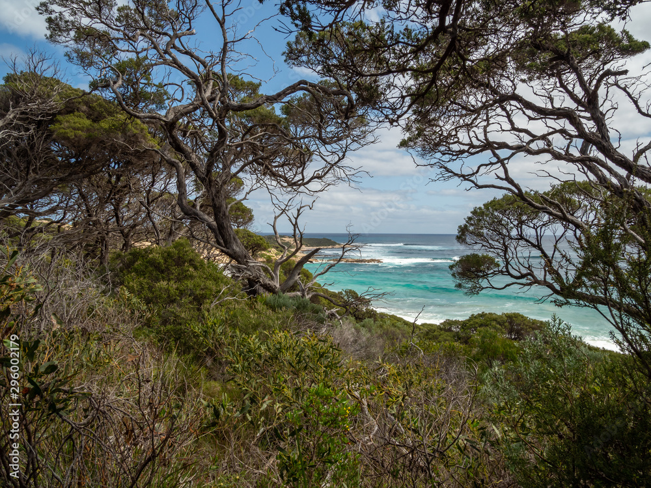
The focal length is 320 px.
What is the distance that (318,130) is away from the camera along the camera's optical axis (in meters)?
7.52

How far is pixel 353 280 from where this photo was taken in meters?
38.1

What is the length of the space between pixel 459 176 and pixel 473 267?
392 cm

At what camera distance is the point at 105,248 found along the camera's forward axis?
9750 mm

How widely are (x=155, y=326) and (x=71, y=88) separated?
8.64 m

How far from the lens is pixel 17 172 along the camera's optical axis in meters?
8.03

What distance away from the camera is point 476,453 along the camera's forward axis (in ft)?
6.75

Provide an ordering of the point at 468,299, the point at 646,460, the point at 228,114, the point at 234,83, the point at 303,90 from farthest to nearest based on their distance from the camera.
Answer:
the point at 468,299, the point at 234,83, the point at 228,114, the point at 303,90, the point at 646,460

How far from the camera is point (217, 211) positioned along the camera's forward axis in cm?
761

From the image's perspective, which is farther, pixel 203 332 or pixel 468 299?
pixel 468 299

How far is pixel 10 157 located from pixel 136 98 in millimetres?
3439

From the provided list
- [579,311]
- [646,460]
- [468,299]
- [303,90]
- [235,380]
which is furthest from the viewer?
[468,299]

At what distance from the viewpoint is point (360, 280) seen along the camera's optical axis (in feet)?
125

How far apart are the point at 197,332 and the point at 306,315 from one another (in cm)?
262

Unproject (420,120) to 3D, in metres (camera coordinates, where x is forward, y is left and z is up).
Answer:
(6.22, -1.84, 2.38)

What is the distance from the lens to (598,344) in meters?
16.2

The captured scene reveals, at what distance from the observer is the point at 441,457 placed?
1.80 meters

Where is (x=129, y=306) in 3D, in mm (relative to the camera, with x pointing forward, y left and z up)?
(4750, 2896, -917)

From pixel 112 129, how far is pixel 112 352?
7346mm

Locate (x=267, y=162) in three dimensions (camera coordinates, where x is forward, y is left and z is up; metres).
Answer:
(8.59, 1.55, 2.18)

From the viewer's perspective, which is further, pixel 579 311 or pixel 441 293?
pixel 441 293

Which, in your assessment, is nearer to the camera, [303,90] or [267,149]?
[303,90]

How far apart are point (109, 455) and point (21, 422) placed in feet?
1.72
